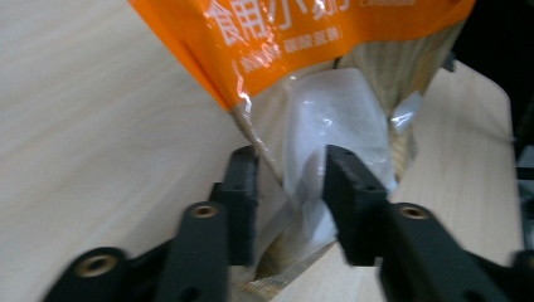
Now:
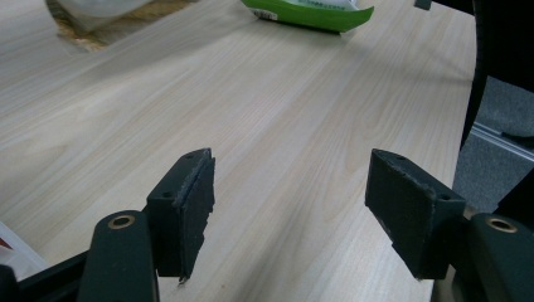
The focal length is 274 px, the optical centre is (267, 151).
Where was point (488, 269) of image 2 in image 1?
on the gripper
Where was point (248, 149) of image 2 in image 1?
out of view
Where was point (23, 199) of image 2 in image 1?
out of view
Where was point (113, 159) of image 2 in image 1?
out of view
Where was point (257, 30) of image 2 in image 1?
hidden
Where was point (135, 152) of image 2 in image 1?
out of view
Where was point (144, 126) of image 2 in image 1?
out of view
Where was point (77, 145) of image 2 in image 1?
out of view
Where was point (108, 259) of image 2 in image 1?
on the gripper
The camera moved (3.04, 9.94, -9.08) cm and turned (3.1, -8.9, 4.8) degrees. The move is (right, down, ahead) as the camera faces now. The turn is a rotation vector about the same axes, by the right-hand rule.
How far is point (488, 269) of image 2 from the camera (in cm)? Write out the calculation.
Match in image 1: it moves with the camera, so can't triangulate
Depth by eye ≈ 5.4 cm
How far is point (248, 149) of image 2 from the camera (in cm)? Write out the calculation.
Match in image 1: out of view, so can't triangulate
Depth by eye ≈ 19.6 cm
